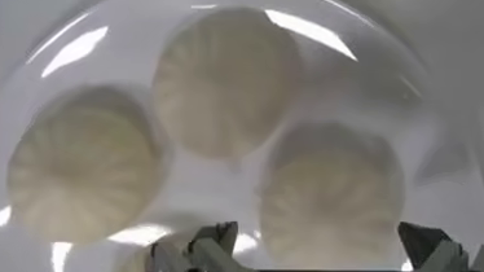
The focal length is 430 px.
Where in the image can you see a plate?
<38, 58>
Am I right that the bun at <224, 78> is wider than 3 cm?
Yes.
